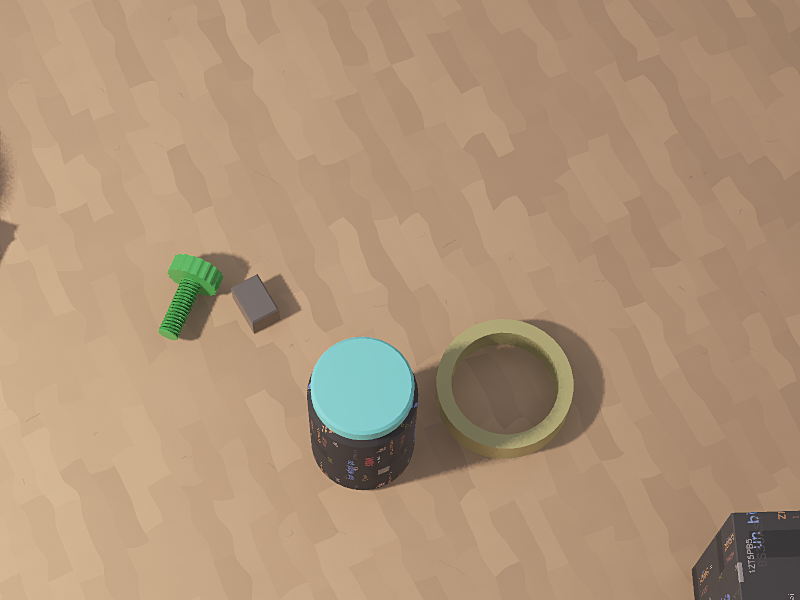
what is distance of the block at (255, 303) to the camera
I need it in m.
Approximately 1.31 metres.

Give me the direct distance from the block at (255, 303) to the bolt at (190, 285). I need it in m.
Approximately 0.05 metres.

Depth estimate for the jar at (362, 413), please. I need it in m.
Approximately 1.17 metres.

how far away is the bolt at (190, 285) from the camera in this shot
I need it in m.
Approximately 1.31 metres.

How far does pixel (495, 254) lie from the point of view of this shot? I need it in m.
Approximately 1.35 metres.

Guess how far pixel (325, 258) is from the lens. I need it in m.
Approximately 1.35 metres.

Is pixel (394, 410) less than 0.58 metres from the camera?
No.

